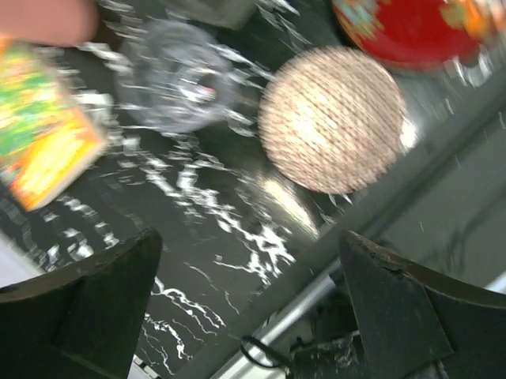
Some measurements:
Which side of centre, right or left, is the only one the part of the red floral plate @ column 409, row 35 is absent from? Left.
If you covered the half of the photo that doesn't show the book @ column 50, row 140, which half would stay visible, left or right? Left.
